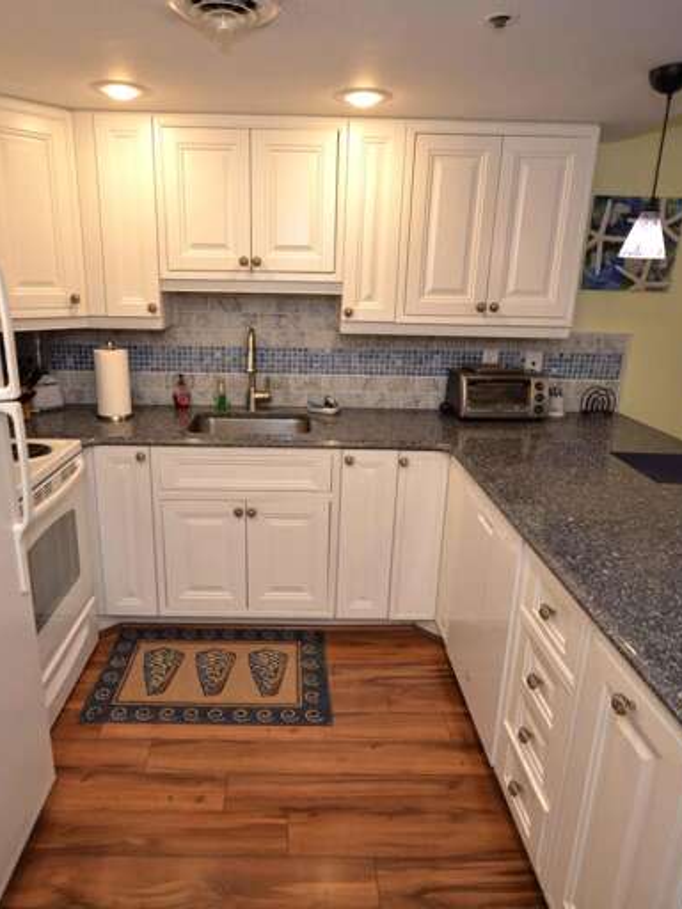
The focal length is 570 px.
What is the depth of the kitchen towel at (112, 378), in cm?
252.4
